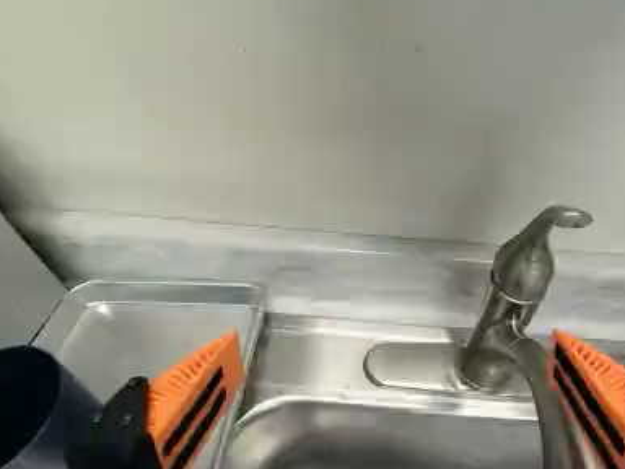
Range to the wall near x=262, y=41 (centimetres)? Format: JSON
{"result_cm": 32.2}
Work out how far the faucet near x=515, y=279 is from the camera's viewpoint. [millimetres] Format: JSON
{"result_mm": 281}
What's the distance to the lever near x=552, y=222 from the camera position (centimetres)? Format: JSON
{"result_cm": 24.1}
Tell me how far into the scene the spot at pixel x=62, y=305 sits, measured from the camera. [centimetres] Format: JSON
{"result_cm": 50.4}
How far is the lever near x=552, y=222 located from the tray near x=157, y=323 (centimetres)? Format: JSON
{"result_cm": 45.1}
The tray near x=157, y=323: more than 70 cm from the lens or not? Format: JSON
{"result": false}
